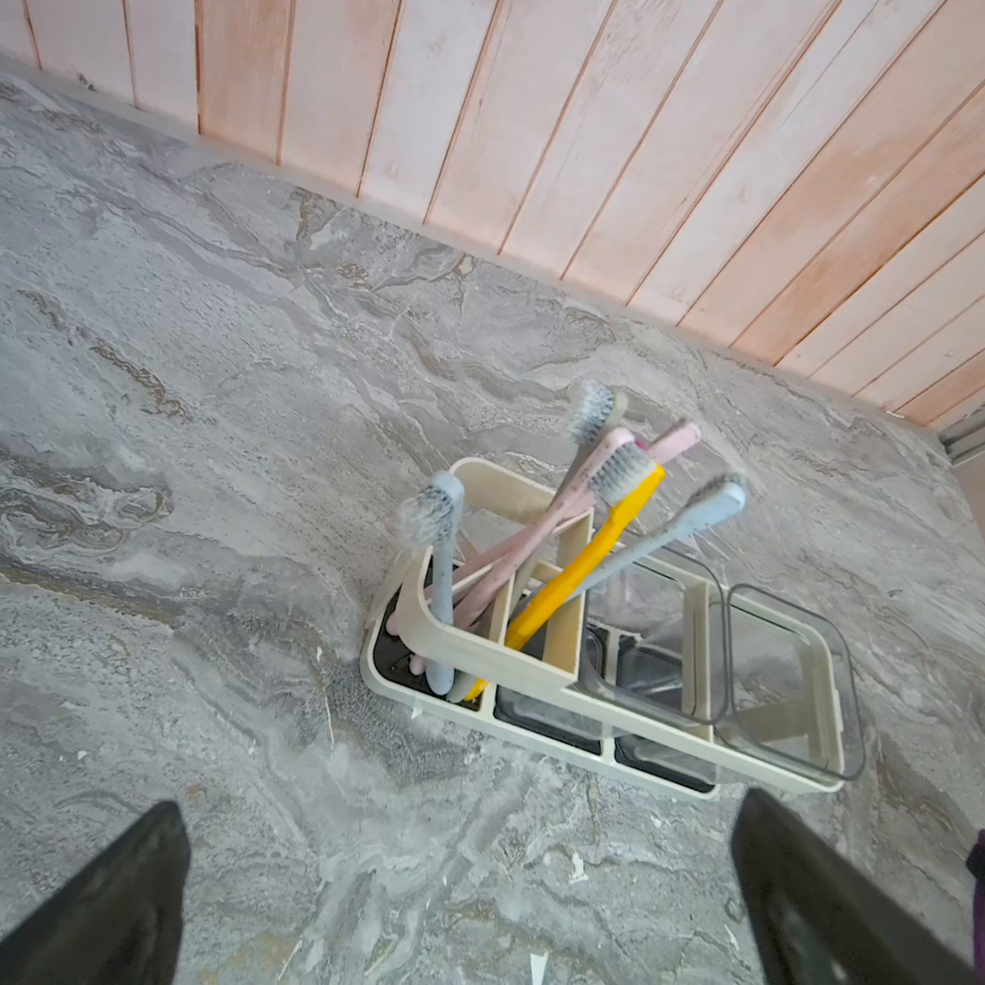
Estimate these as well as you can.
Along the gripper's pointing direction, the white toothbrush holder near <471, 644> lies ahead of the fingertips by ten centimetres.
